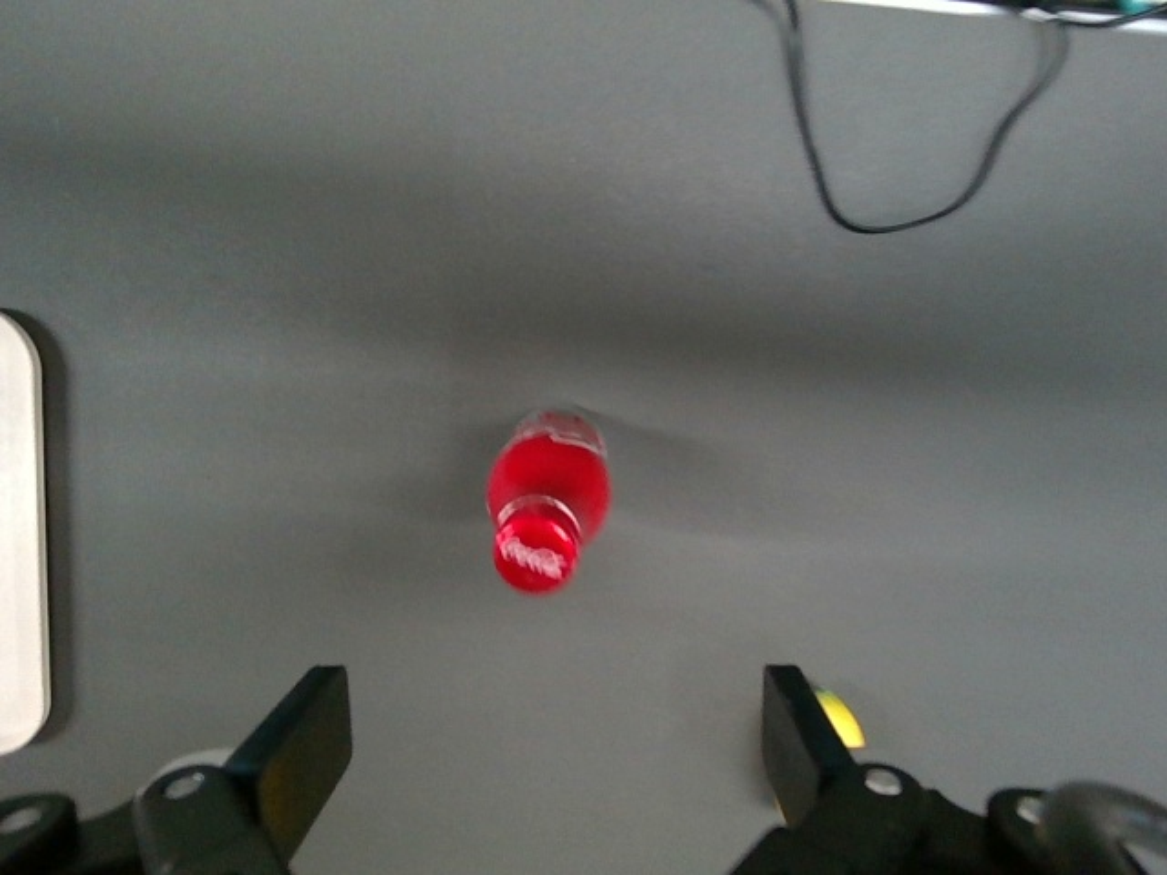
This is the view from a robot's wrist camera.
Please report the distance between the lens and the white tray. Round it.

The depth is 42 centimetres.

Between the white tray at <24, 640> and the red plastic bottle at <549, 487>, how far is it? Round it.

Just about 38 centimetres.

